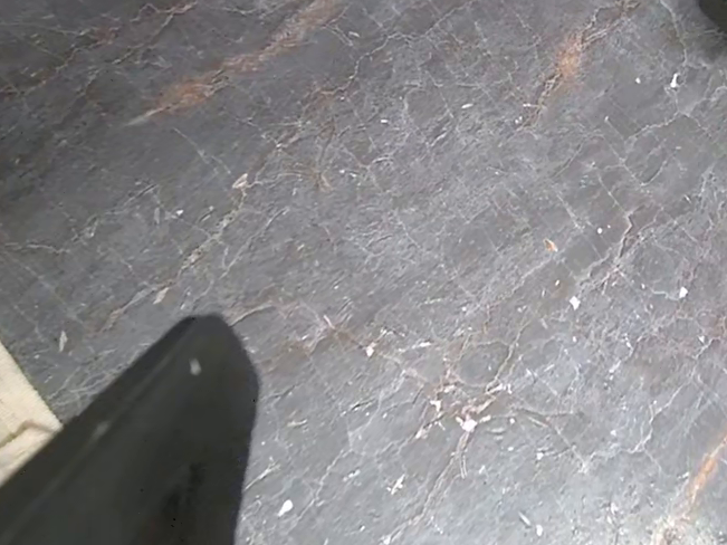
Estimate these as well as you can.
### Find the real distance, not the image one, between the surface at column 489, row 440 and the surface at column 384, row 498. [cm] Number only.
5

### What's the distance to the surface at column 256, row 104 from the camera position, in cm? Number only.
33

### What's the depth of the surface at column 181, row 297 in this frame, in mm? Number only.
311

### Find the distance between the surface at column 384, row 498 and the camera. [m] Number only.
0.31

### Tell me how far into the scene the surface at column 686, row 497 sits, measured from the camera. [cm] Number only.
34

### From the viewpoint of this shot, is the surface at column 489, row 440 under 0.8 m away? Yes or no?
yes

